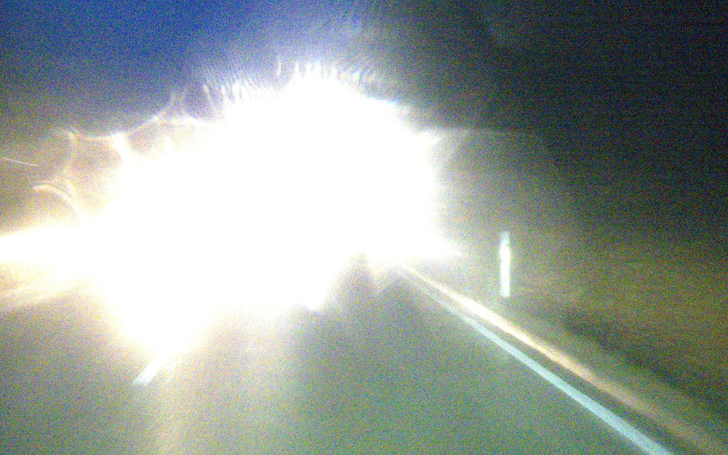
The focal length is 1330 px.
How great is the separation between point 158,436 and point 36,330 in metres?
7.16

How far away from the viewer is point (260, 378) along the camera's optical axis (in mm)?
11631

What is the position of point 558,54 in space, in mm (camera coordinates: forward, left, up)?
(33583, -4893, 4319)

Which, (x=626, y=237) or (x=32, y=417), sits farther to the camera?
(x=626, y=237)

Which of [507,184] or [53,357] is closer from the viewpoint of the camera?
[53,357]

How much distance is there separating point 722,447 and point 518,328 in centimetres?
807

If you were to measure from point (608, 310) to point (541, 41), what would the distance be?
23.0m

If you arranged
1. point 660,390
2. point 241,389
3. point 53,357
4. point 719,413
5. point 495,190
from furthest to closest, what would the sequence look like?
point 495,190, point 53,357, point 241,389, point 660,390, point 719,413

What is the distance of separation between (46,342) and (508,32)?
89.7ft

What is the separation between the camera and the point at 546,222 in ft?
98.3

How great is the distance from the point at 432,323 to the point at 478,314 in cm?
121

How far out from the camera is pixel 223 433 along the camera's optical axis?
29.1 feet

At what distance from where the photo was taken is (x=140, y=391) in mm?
10885

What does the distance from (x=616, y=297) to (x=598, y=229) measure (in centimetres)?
580

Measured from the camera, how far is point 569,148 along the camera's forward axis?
34.4m

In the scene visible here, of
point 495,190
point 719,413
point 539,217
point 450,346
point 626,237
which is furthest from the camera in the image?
point 495,190

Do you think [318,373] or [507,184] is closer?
[318,373]

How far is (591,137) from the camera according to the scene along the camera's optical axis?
2941 cm

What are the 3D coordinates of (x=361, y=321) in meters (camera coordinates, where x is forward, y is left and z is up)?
(16.74, 0.03, -1.17)

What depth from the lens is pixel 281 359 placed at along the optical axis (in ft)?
41.5

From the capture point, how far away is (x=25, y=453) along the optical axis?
8.06 m

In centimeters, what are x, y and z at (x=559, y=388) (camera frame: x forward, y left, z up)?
(1141, -167, -137)

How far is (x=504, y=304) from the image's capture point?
18.5 m
